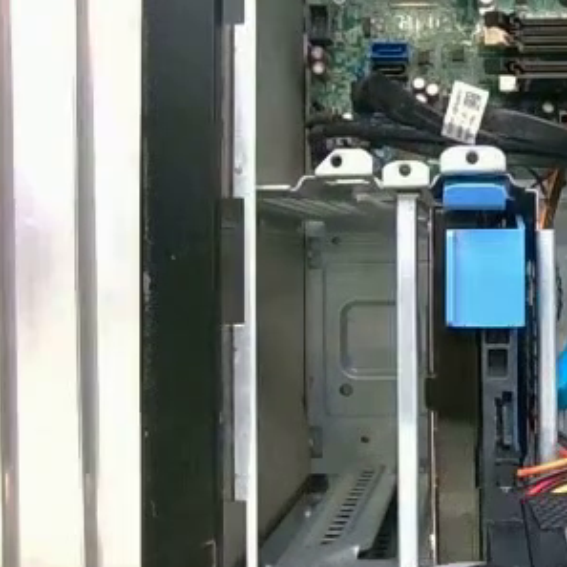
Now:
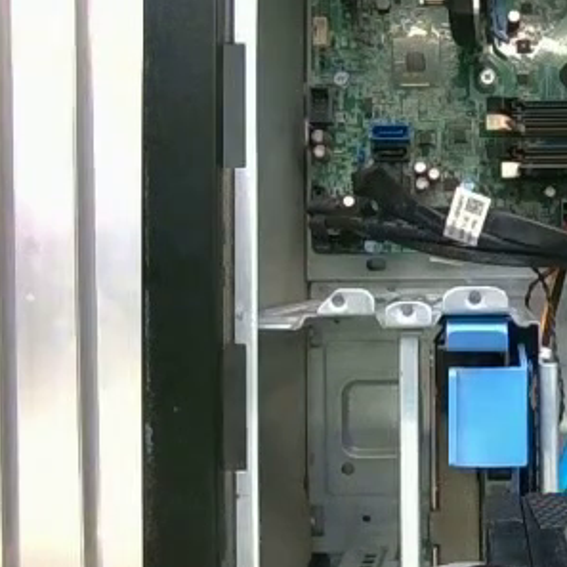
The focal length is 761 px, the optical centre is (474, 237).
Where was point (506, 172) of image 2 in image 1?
[504, 86]
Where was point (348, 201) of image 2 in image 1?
[347, 116]
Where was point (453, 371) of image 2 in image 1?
[450, 232]
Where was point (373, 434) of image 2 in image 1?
[371, 355]
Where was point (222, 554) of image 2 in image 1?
[219, 405]
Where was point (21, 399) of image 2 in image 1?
[20, 323]
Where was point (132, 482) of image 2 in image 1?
[131, 404]
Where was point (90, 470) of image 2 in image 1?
[89, 393]
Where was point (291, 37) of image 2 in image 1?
out of view
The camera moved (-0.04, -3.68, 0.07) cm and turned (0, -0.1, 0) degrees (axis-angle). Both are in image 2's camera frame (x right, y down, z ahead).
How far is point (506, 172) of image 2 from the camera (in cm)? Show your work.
Match in image 1: (504, 86)
Lens distortion: small
With the camera's turn undone = (504, 86) rotated by (0, 0.1, 0) degrees = (505, 86)
Shift in y = 86 − 172 = -86 px
Pixels from centre = 86 − 237 = -151 px
Depth = (focal length × move down − pixels from centre × move ahead) / shift = (761 × (-3.68) − (-151) × 0.07) / (-86) = (-2800.48 − (-10.57)) / (-86) = -2789.91 / (-86) = 32.4 cm
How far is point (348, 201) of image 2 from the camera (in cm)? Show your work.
Match in image 1: (347, 116)
Lens distortion: small
With the camera's turn undone = (347, 116) rotated by (0, 0.1, 0) degrees = (348, 116)
Shift in y = 116 − 201 = -85 px
Pixels from centre = 116 − 237 = -121 px
Depth = (focal length × move down − pixels from centre × move ahead) / shift = (761 × (-3.68) − (-121) × 0.07) / (-85) = (-2800.48 − (-8.47)) / (-85) = -2792.01 / (-85) = 32.8 cm
